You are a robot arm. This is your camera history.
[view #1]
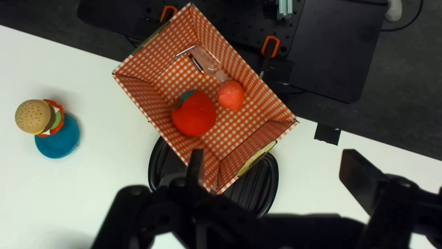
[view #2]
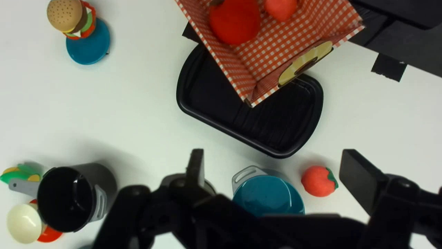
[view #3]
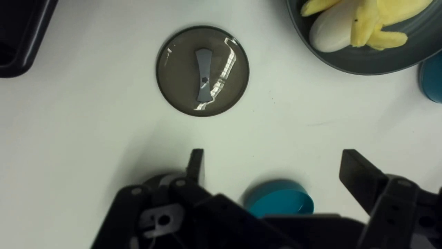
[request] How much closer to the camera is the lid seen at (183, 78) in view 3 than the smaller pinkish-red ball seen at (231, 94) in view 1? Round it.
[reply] 6 in.
